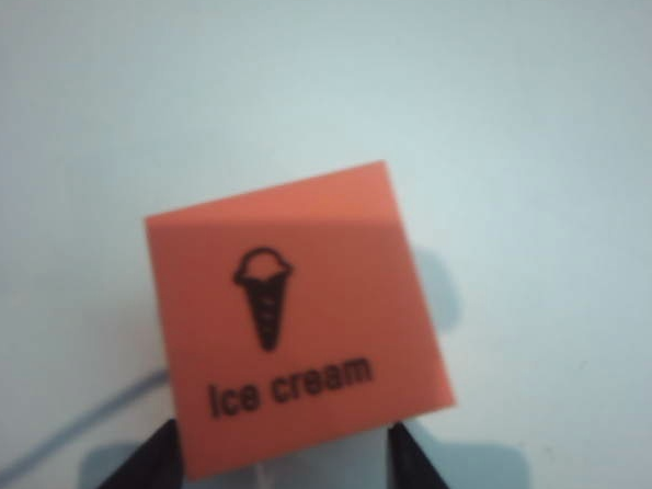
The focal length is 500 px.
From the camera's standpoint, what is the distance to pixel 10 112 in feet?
0.531

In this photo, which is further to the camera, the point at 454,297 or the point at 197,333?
the point at 454,297

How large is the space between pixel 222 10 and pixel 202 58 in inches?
0.76

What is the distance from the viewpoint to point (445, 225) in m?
0.152

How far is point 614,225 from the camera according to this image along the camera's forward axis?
0.151m

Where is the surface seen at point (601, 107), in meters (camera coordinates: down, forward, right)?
(-0.044, 0.160, 0.089)

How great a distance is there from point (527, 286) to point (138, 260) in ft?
0.380

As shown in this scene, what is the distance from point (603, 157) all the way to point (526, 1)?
0.197 feet

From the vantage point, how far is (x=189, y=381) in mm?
90

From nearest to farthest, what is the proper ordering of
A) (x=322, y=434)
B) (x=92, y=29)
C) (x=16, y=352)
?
(x=322, y=434)
(x=16, y=352)
(x=92, y=29)

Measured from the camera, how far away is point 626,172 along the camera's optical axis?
0.155 m

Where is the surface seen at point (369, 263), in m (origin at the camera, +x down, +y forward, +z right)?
(0.004, 0.094, 0.008)

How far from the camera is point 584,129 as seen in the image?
15.9 centimetres

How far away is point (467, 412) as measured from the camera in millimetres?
139

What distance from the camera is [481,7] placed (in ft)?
0.556

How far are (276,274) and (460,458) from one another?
0.082 m

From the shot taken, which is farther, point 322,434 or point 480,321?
point 480,321

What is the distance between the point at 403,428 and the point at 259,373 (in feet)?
0.093

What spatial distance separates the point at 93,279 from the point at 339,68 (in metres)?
0.101

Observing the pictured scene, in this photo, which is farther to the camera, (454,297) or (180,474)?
(454,297)

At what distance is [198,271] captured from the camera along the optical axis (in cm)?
9.4

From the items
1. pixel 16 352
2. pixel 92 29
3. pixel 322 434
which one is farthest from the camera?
pixel 92 29

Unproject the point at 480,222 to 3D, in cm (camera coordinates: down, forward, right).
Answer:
(-0.7, 15.2, 4.7)
